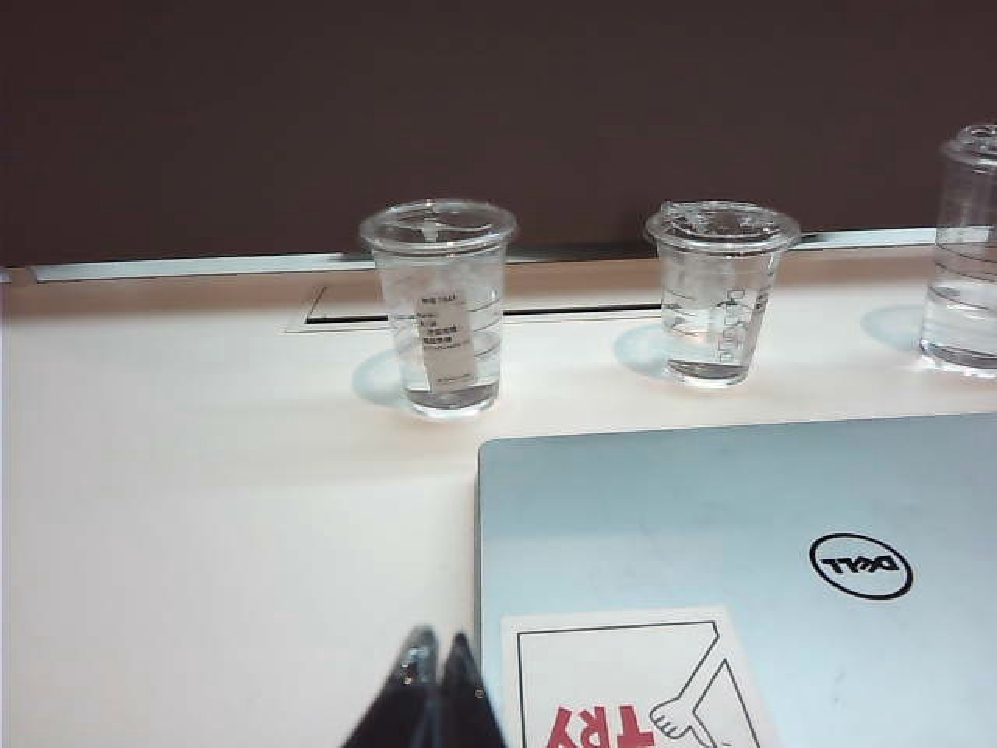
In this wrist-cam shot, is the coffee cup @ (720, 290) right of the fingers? yes
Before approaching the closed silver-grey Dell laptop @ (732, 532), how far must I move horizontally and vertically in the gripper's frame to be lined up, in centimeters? 10.9 cm right, 14.2 cm down
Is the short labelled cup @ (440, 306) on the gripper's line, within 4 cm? no
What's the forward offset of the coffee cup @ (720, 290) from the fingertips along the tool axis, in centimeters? 35.4 cm
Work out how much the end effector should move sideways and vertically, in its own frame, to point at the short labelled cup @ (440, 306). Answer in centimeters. 3.6 cm left, 8.7 cm down
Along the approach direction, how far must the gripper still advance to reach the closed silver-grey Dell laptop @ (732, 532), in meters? 0.187 m
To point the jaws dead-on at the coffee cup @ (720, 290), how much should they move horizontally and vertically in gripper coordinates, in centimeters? 13.8 cm right, 9.0 cm down
